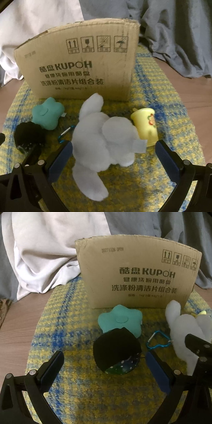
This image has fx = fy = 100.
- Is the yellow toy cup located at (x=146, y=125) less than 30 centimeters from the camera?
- Yes.
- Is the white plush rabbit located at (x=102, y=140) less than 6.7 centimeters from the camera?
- No.
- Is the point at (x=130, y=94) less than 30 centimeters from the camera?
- Yes.
